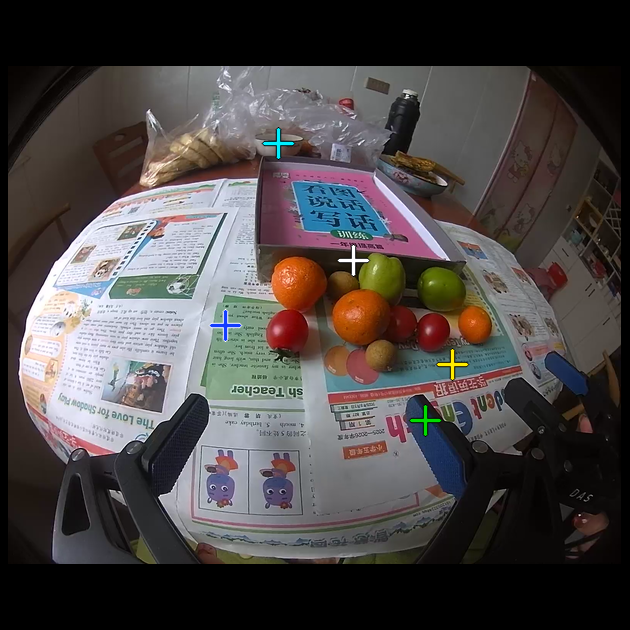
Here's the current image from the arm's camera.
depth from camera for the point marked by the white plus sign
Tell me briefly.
Looks like 19.4 cm.
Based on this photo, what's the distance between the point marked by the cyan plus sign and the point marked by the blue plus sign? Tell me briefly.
About 43.4 cm.
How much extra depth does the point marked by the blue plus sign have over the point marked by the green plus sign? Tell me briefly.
8.8 cm.
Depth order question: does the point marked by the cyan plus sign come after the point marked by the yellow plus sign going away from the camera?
Yes
